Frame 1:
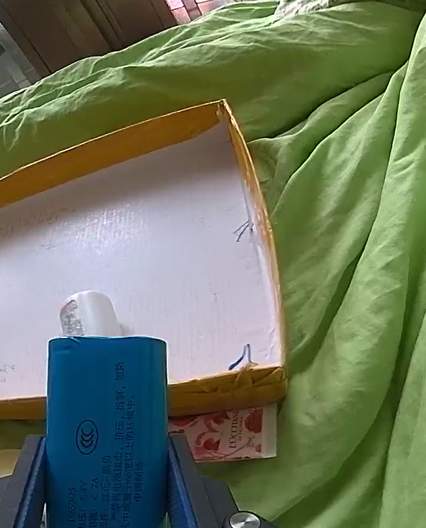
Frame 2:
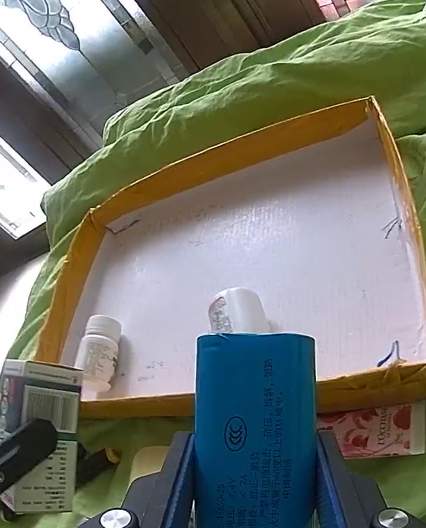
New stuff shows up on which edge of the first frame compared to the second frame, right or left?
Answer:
right
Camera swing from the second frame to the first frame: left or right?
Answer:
right
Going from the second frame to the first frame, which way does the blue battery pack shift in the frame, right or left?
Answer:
left
